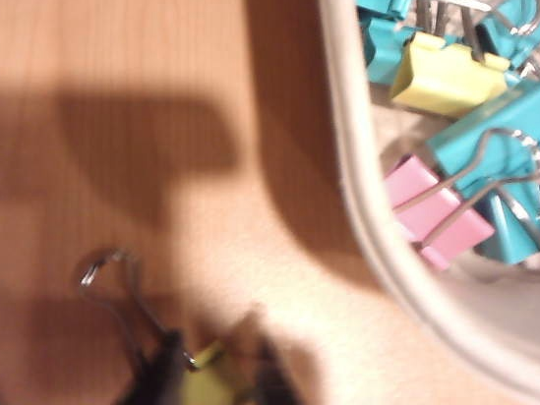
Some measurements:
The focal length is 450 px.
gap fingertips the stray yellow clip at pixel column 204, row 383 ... 1.3 centimetres
